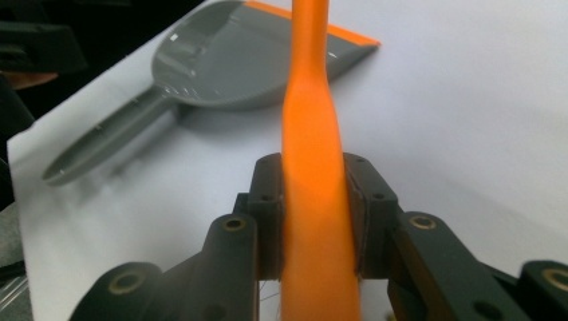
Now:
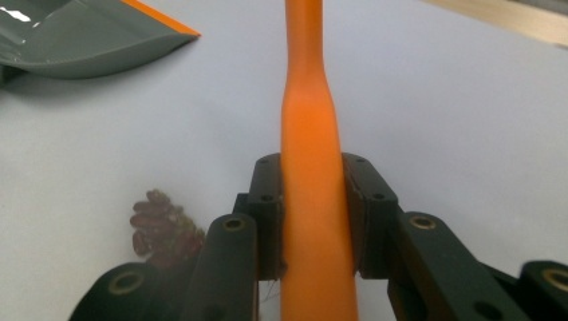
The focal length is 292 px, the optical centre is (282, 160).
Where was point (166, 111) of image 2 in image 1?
[362, 149]
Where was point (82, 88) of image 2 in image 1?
[255, 121]
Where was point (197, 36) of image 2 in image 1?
[377, 46]
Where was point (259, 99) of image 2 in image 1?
[496, 129]
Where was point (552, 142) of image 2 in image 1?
out of view
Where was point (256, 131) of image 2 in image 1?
[509, 181]
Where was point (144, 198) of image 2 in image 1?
hidden
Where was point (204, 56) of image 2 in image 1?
[393, 71]
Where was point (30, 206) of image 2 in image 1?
hidden
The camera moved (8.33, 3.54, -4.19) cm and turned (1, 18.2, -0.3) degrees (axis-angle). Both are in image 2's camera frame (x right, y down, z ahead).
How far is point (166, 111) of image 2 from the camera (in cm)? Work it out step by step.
Match in image 1: (362, 149)
Lens distortion: small
With the camera's turn undone = (362, 149) rotated by (-1, -18.2, 0.3) degrees = (267, 155)
Parallax in x = 267 − 166 = 101 px
Pixels from centre = 267 − 282 = -15 px
Depth = (focal length × move right − pixels from centre × move ahead) / parallax = (292 × 8.33 − (-15) × (-4.19)) / 101 = (2432.36 − 62.85) / 101 = 2369.51 / 101 = 23.5 cm
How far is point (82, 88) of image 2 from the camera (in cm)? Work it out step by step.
Match in image 1: (255, 121)
Lens distortion: small
With the camera's turn undone = (255, 121) rotated by (-1, -18.2, 0.3) degrees = (156, 123)
Parallax in x = 156 − 82 = 74 px
Pixels from centre = 156 − 282 = -126 px
Depth = (focal length × move right − pixels from centre × move ahead) / parallax = (292 × 8.33 − (-126) × (-4.19)) / 74 = (2432.36 − 527.94) / 74 = 1904.42 / 74 = 25.7 cm
